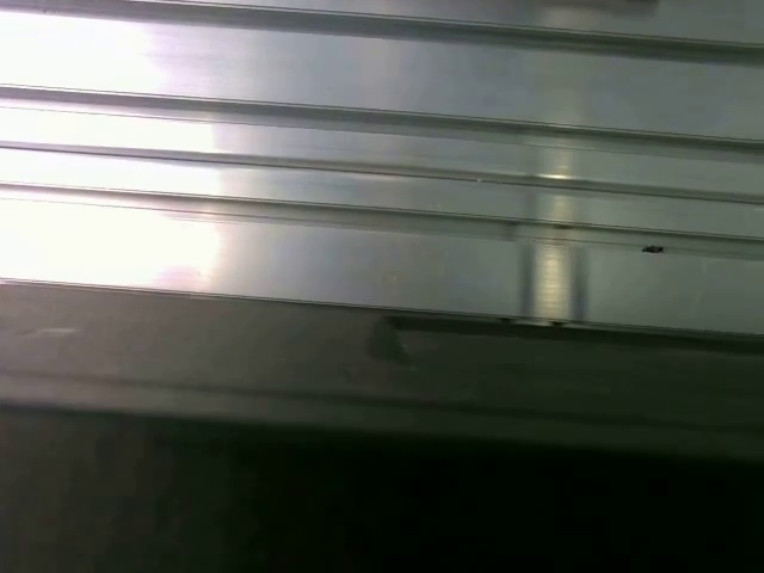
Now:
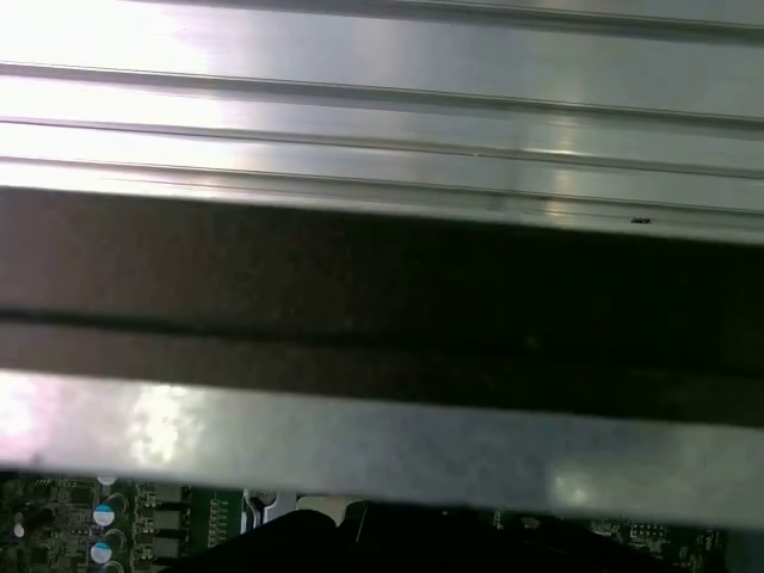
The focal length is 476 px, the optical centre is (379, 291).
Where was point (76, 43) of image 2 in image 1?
[68, 66]
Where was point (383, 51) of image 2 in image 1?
[385, 73]
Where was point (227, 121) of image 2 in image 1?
[222, 145]
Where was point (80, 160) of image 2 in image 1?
[72, 186]
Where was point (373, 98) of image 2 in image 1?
[374, 122]
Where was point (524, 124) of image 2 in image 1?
[533, 149]
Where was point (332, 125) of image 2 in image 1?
[331, 150]
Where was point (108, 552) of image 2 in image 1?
out of view
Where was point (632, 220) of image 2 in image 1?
[644, 248]
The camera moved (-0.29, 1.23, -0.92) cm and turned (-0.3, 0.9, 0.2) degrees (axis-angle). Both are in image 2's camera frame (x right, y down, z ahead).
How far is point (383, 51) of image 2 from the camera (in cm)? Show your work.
Same point in image 1: (385, 73)
Lens distortion: small
Without the rotation = (385, 73) rotated by (0.3, -0.9, -0.2) degrees = (377, 70)
Disparity in y = 70 − 51 = 19 px
Pixels from centre = 70 − 291 = -221 px
Depth = (focal length × move down − pixels from centre × move ahead) / disparity = (476 × 1.23 − (-221) × (-0.92)) / 19 = (585.48 − 203.32) / 19 = 382.16 / 19 = 20.1 cm
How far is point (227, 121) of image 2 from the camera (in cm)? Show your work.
Same point in image 1: (222, 145)
Lens distortion: small
Without the rotation = (222, 145) rotated by (0.3, -0.9, -0.2) degrees = (213, 142)
Disparity in y = 142 − 121 = 21 px
Pixels from centre = 142 − 291 = -149 px
Depth = (focal length × move down − pixels from centre × move ahead) / disparity = (476 × 1.23 − (-149) × (-0.92)) / 21 = (585.48 − 137.08) / 21 = 448.4 / 21 = 21.4 cm
